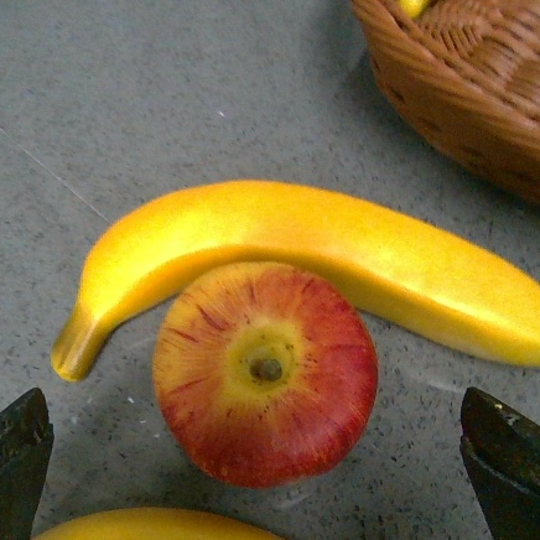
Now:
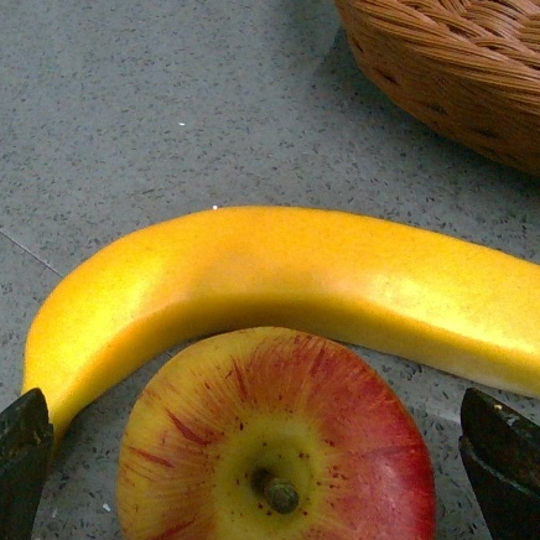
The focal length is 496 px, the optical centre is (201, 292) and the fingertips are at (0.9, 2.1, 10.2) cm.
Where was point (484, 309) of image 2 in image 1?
[439, 276]
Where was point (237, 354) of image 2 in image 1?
[251, 274]
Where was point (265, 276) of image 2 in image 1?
[277, 234]
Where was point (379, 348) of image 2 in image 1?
[360, 306]
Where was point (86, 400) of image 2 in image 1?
[125, 315]
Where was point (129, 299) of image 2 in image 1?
[170, 239]
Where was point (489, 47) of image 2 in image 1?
[473, 81]
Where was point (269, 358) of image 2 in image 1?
[273, 279]
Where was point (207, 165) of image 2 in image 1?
[239, 149]
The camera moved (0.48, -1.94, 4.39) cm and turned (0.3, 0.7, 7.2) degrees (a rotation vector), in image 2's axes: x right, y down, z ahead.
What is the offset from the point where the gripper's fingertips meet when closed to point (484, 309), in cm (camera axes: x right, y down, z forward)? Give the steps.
Match in image 1: (439, 276)
Lens distortion: small
With the camera's turn undone = (439, 276) rotated by (-0.3, -0.7, -7.2) degrees = (428, 250)
Disparity in y = 250 - 309 = -59 px
Pixels from centre = 250 - 292 = -42 px
Depth = (focal length · move down - pixels from centre · move ahead) / disparity = (496 · (-1.94) - (-42) · 4.39) / (-59) = (-962.24 - (-184.38)) / (-59) = -777.86 / (-59) = 13.2 cm
Right of the camera = (x - centre x) · depth / focal length = (484 - 201) · 13.2 / 496 = 7.5 cm
Down from the camera = (y - centre y) · depth / focal length = (309 - 292) · 13.2 / 496 = 0.5 cm
From the fingertips = (right, down, depth) - fingertips = (7.5, 0.5, 13.2) - (0.9, 2.1, 10.2) = (6.6, -1.6, 3.0) cm
If I closed now, would that point be between the fingertips? no
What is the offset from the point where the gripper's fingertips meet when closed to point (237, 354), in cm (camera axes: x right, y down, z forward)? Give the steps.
Match in image 1: (251, 274)
Lens distortion: small
With the camera's turn undone = (251, 274) rotated by (-0.3, -0.7, -7.2) degrees = (242, 271)
Disparity in y = 271 - 354 = -83 px
Pixels from centre = 271 - 292 = -21 px
Depth = (focal length · move down - pixels from centre · move ahead) / disparity = (496 · (-1.94) - (-21) · 4.39) / (-83) = (-962.24 - (-92.19)) / (-83) = -870.05 / (-83) = 10.5 cm
Right of the camera = (x - centre x) · depth / focal length = (237 - 201) · 10.5 / 496 = 0.8 cm
Down from the camera = (y - centre y) · depth / focal length = (354 - 292) · 10.5 / 496 = 1.3 cm
From the fingertips = (right, down, depth) - fingertips = (0.8, 1.3, 10.5) - (0.9, 2.1, 10.2) = (-0.1, -0.8, 0.3) cm
If I closed now, would that point be between the fingertips? maybe
